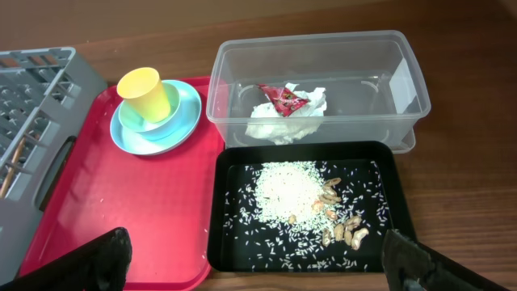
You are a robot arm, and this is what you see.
> gap between jaw tips and the red wrapper at (x=287, y=102), in inches?
14.7
> How far is the cup at (x=140, y=90) laterally from where the fingertips are, in inches? Count right as positive.
-8.0
> How far does the hand have to reach forward to get level with the cup at (x=140, y=90), in inches?
15.0
